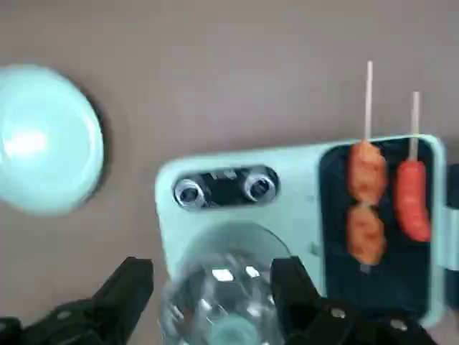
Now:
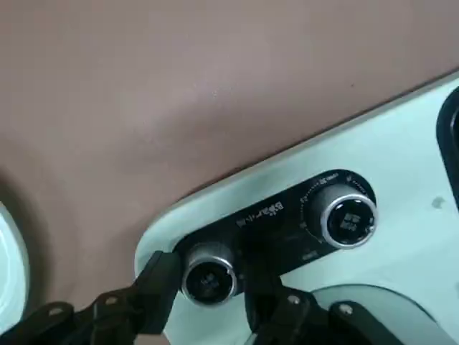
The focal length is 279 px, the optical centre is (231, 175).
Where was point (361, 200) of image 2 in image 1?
[268, 181]
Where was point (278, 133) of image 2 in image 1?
[253, 142]
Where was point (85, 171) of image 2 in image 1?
[145, 129]
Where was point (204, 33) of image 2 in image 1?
[230, 79]
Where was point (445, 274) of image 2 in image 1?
[306, 237]
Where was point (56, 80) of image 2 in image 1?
[147, 78]
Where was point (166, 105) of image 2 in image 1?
[199, 109]
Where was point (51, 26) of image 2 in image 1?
[155, 51]
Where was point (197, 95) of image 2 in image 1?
[216, 109]
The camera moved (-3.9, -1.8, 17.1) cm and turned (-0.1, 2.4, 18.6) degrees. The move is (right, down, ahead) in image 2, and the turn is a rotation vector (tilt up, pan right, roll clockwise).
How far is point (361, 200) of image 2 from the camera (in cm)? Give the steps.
Match in image 1: (268, 181)
Lens distortion: small
With the camera's turn undone = (268, 181) rotated by (0.1, -2.4, -18.6) degrees = (256, 170)
Shift in x = 256 - 361 = -105 px
Pixels from centre = 256 - 231 = 25 px
Depth = (focal length · move right - pixels from centre · move ahead) / shift = (279 · (-3.9) - 25 · 17.1) / (-105) = (-1088.1 - 427.5) / (-105) = -1515.6 / (-105) = 14.4 cm
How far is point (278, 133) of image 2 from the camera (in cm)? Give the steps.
Match in image 1: (253, 142)
Lens distortion: small
With the camera's turn undone = (253, 142) rotated by (0.1, -2.4, -18.6) degrees = (230, 138)
Shift in x = 230 - 278 = -48 px
Pixels from centre = 230 - 231 = -1 px
Depth = (focal length · move right - pixels from centre · move ahead) / shift = (279 · (-3.9) - (-1) · 17.1) / (-48) = (-1088.1 - (-17.1)) / (-48) = -1071 / (-48) = 22.3 cm
